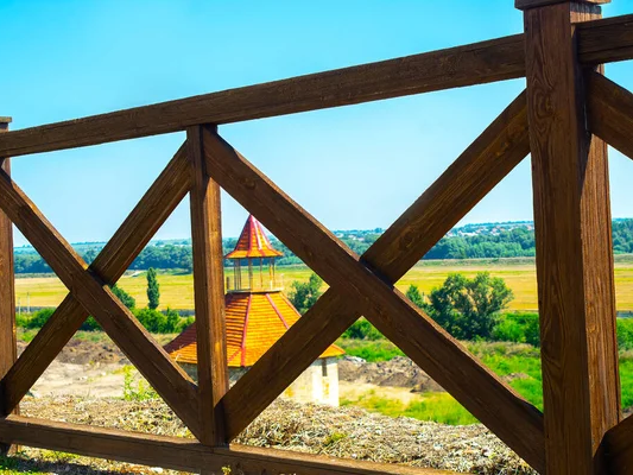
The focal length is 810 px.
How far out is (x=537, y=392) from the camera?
4470 cm

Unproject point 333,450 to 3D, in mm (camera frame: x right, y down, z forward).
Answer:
(86, 1106, 4209)

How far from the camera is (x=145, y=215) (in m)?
3.90

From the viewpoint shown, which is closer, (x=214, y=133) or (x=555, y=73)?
(x=555, y=73)

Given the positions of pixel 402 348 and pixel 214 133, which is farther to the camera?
pixel 214 133

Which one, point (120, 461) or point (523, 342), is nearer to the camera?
point (120, 461)

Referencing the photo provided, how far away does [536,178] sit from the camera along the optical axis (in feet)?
8.89

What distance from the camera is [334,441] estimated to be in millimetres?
4271

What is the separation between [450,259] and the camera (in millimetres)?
72236

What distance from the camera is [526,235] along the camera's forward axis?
153ft

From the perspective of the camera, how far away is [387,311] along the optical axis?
3090 millimetres

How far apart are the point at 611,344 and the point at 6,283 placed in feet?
11.5

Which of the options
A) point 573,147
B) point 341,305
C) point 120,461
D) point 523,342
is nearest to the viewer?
point 573,147

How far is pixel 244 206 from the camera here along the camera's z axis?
357 centimetres

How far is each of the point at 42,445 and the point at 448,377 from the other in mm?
2546

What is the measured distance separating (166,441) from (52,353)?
39.7 inches

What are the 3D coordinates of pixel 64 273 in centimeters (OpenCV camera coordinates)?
(-134, 19, 429)

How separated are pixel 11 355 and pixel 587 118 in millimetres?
3613

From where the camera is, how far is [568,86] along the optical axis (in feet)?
8.65

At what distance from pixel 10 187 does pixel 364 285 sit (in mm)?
2446

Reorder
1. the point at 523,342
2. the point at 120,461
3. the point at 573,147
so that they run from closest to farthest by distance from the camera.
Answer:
1. the point at 573,147
2. the point at 120,461
3. the point at 523,342

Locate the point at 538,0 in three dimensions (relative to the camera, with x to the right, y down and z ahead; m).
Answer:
(0.73, -0.78, 2.68)

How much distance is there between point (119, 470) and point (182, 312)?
234 feet
